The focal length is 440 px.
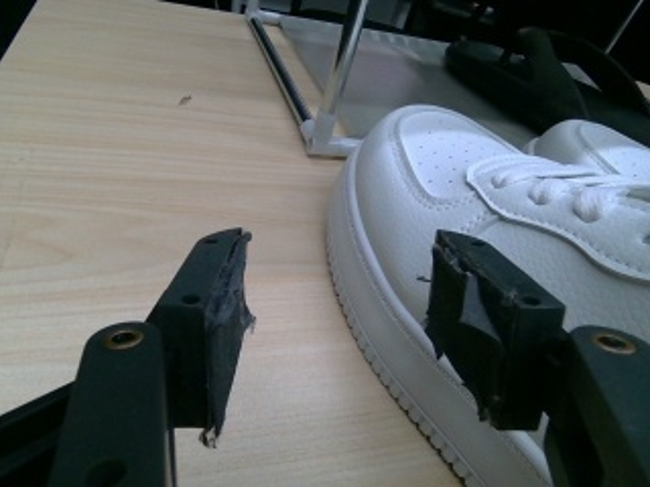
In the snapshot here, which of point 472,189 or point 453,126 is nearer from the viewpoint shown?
point 472,189

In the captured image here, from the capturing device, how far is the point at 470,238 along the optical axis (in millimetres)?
100

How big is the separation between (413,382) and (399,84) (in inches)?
12.10

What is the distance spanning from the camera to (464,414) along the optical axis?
13.5 cm

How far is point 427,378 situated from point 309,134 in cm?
17.3

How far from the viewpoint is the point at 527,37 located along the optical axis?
426 mm

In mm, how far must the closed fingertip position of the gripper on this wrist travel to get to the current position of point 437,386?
57

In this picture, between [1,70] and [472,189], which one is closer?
[472,189]

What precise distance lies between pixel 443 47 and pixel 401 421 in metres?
0.48

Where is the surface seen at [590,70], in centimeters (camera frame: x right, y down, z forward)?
(24.2, -15.9, 41.5)

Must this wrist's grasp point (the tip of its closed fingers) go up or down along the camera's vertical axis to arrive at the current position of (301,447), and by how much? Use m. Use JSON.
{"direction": "down", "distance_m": 0.056}

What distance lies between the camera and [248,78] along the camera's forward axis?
1.111 feet

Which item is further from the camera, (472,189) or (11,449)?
(472,189)

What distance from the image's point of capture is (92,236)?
0.18m

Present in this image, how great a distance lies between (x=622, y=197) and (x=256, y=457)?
0.13 m

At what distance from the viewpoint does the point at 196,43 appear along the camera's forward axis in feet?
1.21

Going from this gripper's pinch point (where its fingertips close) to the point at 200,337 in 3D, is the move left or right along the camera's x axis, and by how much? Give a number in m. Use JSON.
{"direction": "left", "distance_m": 0.024}

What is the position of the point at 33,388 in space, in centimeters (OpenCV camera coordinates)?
(-8.8, 4.4, 12.8)

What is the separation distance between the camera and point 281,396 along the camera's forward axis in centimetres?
14.8

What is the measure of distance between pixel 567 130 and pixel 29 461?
27.5cm

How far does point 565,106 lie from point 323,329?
0.968 ft

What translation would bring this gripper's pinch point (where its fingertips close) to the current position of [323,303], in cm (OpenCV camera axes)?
(-0.4, 1.7, 7.0)

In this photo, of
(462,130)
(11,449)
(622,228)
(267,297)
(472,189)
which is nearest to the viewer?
(11,449)

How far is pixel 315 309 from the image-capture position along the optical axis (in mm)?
181

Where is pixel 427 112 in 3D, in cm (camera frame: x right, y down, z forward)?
(4.9, -6.3, 21.5)

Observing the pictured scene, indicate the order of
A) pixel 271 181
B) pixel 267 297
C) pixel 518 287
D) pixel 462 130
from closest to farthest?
1. pixel 518 287
2. pixel 267 297
3. pixel 462 130
4. pixel 271 181

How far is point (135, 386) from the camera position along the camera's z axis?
2.27 inches
